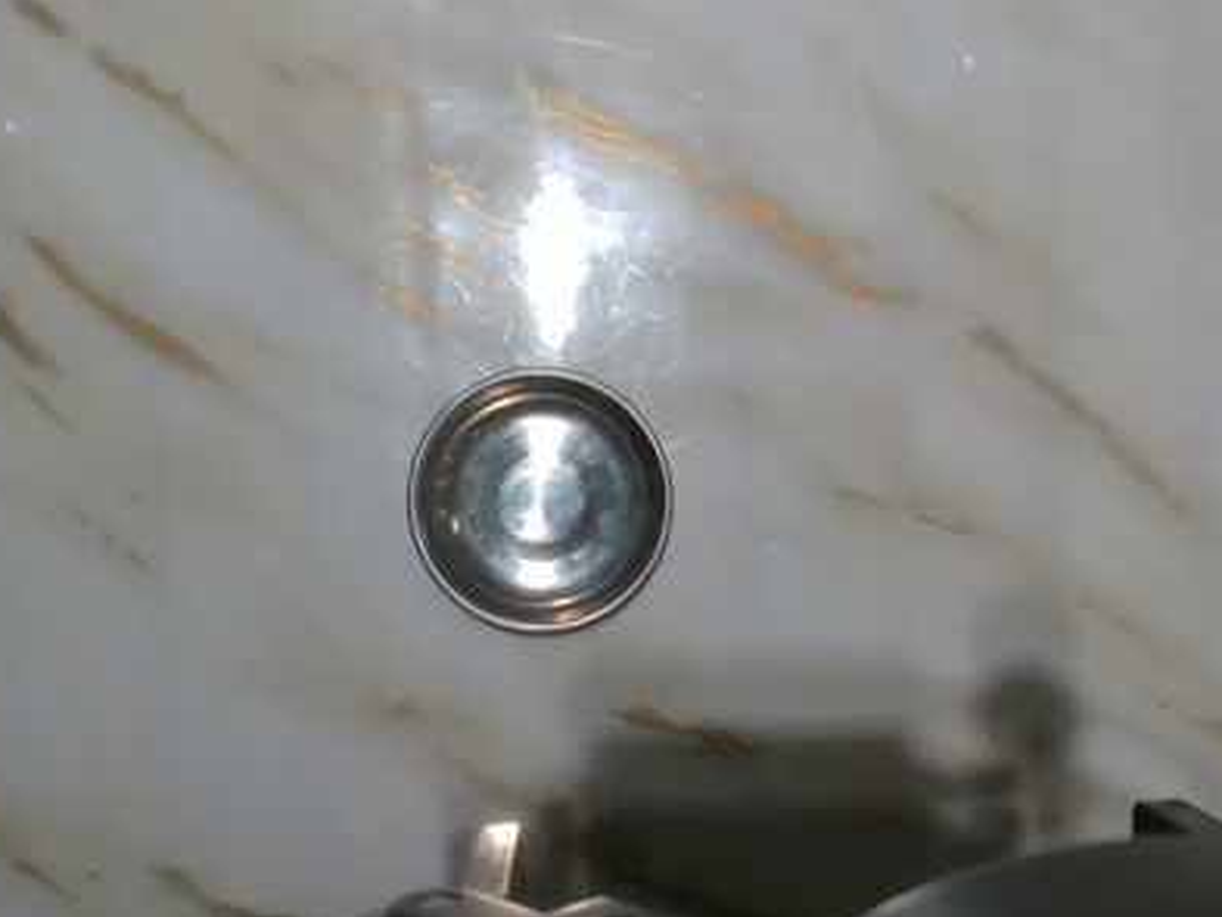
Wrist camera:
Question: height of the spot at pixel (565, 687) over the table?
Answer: Its height is 0 in.

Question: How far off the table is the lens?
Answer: The camera is at 17 in.

